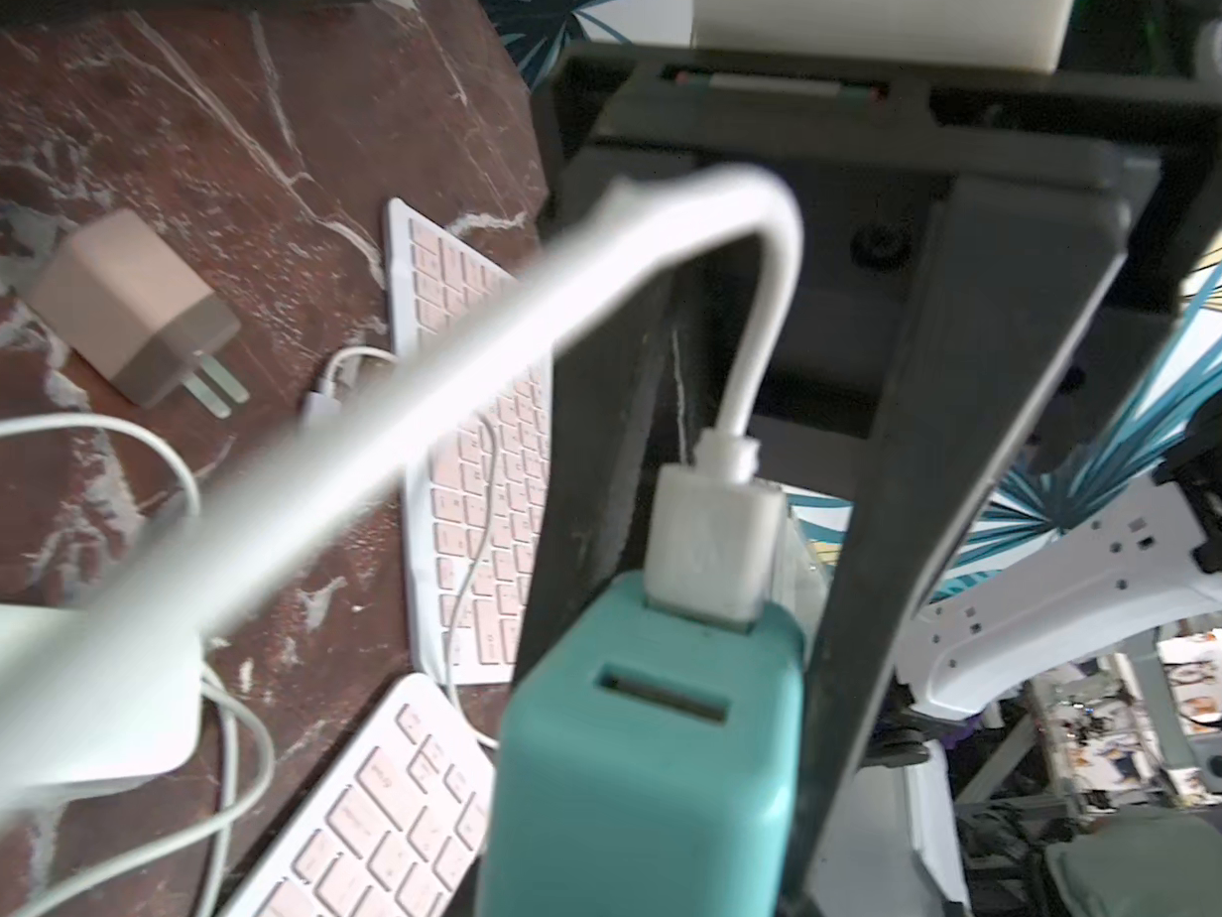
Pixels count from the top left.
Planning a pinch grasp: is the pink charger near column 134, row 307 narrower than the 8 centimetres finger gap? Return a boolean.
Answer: true
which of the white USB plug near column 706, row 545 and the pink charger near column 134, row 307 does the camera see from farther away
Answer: the pink charger
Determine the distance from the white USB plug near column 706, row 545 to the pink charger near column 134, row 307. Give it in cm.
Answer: roughly 20.7 centimetres
